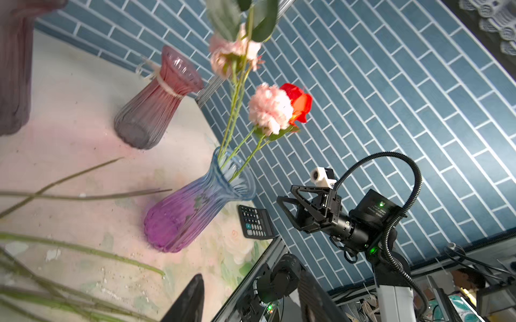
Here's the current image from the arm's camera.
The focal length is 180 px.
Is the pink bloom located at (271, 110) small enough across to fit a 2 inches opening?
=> No
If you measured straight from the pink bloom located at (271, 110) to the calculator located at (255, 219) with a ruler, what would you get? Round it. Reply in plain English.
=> About 19 inches apart.
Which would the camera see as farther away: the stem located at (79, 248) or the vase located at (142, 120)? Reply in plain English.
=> The vase lies farther out.
